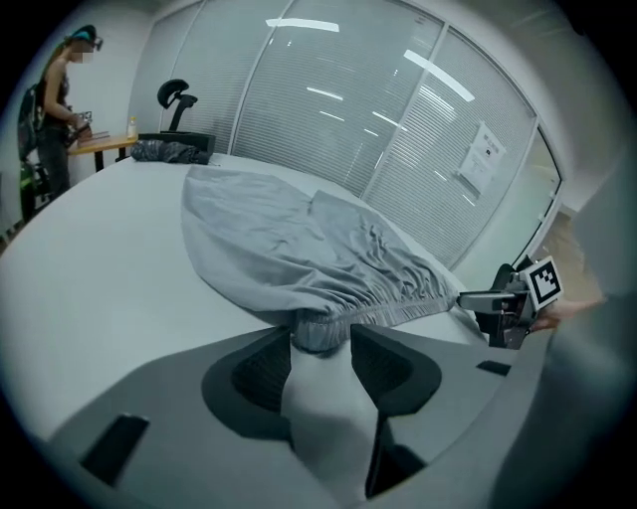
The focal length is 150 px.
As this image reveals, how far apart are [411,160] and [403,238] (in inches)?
28.97

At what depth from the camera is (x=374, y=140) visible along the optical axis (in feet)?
2.65

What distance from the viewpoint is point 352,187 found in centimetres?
99.9

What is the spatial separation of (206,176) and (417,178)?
117.3cm

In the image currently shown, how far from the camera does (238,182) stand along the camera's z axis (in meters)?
0.30

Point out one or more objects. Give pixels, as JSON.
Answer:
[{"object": "person", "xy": [56, 108]}]

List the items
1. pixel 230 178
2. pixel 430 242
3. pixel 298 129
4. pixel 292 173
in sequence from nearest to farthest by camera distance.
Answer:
pixel 230 178 < pixel 292 173 < pixel 298 129 < pixel 430 242

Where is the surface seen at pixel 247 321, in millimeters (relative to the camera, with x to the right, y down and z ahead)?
(-55, 53, 103)

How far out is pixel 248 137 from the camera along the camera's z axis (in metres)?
0.89

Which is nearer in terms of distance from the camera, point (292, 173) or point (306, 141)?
point (292, 173)

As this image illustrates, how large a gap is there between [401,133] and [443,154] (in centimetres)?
33.5

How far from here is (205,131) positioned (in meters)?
0.86

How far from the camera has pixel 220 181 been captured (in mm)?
279

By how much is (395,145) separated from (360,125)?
26.0 centimetres

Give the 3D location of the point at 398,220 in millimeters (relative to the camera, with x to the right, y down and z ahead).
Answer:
(607, -252, 1059)

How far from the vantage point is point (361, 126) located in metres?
0.78

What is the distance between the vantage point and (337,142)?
0.85 metres

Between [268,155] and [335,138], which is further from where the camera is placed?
[268,155]
